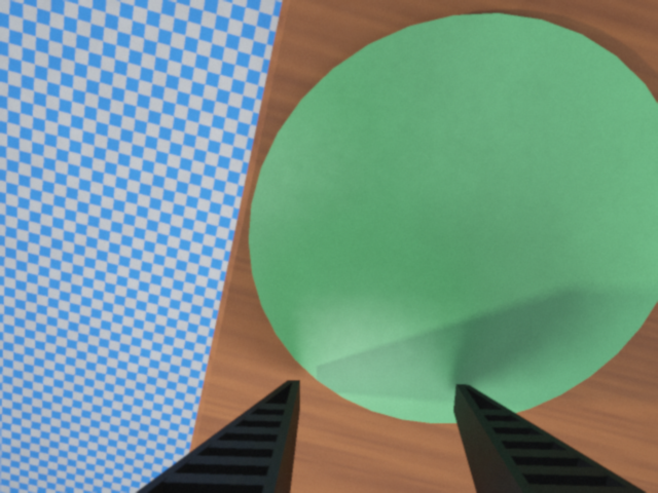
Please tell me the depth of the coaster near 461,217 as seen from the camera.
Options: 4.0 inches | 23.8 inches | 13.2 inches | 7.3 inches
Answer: 4.0 inches
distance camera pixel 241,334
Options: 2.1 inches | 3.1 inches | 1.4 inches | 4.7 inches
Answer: 4.7 inches
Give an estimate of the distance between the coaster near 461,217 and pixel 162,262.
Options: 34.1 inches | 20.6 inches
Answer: 34.1 inches
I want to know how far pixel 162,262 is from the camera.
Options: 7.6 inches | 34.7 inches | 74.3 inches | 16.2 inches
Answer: 34.7 inches
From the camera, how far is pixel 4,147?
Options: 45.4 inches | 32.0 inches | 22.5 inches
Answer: 32.0 inches
